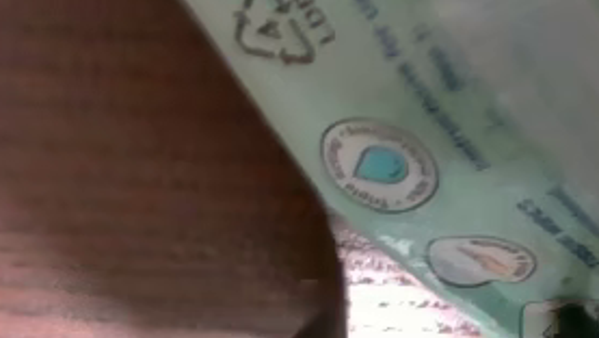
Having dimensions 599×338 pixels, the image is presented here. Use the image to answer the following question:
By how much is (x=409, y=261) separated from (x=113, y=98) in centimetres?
4.0

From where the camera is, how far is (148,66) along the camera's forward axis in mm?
87

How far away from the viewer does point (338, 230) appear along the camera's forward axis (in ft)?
0.312

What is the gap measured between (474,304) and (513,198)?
0.019 m

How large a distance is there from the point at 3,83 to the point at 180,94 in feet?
0.064

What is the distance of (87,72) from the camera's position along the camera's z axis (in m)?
0.087

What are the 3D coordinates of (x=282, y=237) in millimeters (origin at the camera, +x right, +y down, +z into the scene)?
(-2, 9, 96)

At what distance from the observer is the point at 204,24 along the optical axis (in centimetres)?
8.1

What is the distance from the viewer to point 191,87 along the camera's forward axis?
8.8 cm

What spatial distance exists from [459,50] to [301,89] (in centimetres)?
1.8

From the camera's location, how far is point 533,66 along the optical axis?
6.4 cm

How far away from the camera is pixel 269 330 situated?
0.334 ft

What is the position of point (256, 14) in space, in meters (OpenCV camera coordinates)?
(-0.004, -0.016, 0.074)

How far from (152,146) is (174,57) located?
0.012 m

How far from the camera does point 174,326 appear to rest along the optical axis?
0.101m

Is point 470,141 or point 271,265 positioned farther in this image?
point 271,265

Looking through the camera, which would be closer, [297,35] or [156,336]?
[297,35]

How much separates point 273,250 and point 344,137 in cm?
2.5

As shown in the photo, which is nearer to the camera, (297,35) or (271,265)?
(297,35)

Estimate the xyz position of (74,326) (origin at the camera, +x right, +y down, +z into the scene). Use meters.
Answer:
(-0.028, 0.020, 0.101)

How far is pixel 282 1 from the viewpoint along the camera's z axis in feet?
0.237
